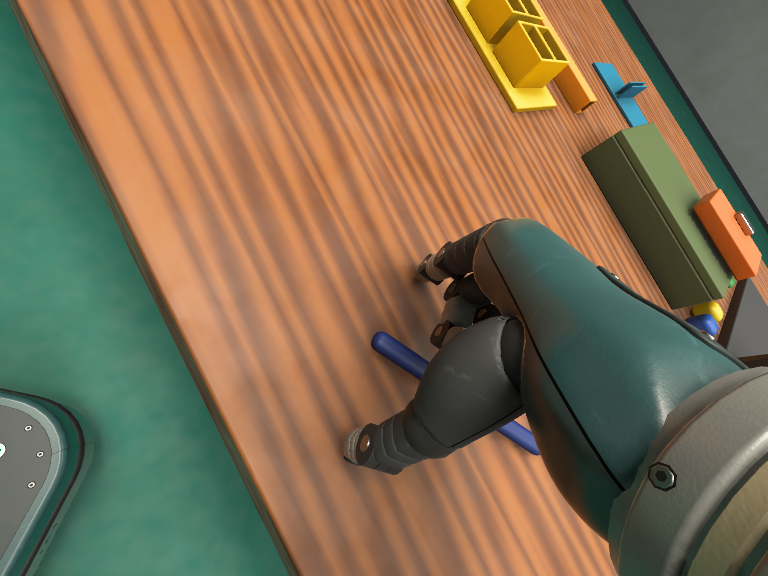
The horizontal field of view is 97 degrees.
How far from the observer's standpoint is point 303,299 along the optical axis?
0.596ft

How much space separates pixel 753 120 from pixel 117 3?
7.498 meters

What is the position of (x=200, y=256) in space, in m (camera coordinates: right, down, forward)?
(-0.088, -0.015, 0.163)

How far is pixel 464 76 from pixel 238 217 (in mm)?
294

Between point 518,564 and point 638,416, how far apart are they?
0.629 ft

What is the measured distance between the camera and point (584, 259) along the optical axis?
4.07 inches

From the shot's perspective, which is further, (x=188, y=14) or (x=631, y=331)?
(x=188, y=14)

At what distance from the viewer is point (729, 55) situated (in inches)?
189.21

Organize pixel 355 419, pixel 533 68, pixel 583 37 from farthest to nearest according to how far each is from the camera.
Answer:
pixel 583 37 → pixel 533 68 → pixel 355 419

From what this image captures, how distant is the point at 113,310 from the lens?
30.60 inches

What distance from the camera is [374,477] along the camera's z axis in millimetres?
170

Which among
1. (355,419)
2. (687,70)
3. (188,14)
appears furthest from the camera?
(687,70)

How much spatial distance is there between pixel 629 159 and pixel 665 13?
732.7 centimetres

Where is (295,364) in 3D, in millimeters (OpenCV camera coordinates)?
(-44, 38, 168)

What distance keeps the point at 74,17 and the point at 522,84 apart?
1.262 ft

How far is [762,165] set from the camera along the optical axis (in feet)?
16.211

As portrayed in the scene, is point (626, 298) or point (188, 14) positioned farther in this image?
point (188, 14)

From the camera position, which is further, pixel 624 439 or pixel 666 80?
pixel 666 80

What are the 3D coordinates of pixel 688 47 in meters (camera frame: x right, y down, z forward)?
(4.536, -3.582, 5.063)

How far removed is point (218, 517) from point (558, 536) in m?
0.797

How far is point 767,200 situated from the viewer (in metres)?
5.025

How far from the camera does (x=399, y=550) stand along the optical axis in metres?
0.164

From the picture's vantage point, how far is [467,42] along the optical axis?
1.236ft
